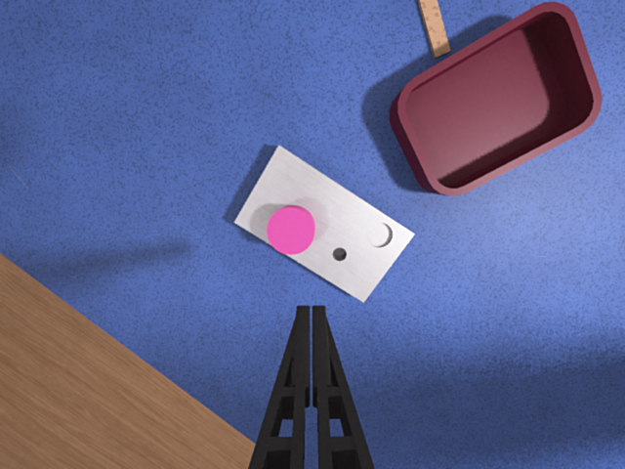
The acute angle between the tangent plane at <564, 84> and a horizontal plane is 89 degrees.
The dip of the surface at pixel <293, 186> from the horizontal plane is 0 degrees.
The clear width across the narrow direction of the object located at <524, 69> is 3 inches.
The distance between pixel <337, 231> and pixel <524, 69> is 7 inches.
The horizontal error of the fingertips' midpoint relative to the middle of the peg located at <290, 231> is 1 inch.
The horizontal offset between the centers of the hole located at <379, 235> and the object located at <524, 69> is 4 inches.
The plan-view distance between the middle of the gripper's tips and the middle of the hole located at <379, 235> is 2 inches.
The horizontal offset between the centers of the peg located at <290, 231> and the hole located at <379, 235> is 3 inches.
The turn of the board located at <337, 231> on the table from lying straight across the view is 32 degrees.
